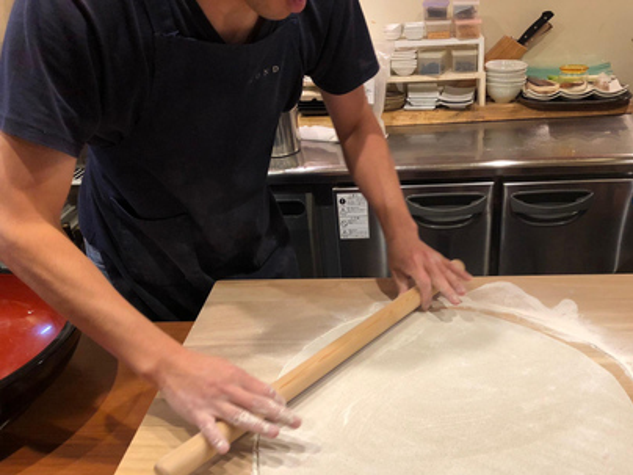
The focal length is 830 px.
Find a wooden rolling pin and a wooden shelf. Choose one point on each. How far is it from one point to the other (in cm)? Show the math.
Wooden rolling pin: pixel (295, 383), depth: about 120.2 cm
Wooden shelf: pixel (472, 115), depth: about 245.5 cm
Difference in the image plane: about 71.6 cm
Depth difference = 245.5 - 120.2 = 125.3 cm
Distance = sqrt(difference in the image plane^2 + depth difference^2) = sqrt(71.6^2 + 125.3^2) = 144.3 cm
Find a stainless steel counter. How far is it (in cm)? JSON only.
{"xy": [502, 149], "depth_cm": 217.6}
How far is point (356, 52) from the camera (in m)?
1.481
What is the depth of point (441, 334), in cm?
134.2
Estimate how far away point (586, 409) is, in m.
1.188
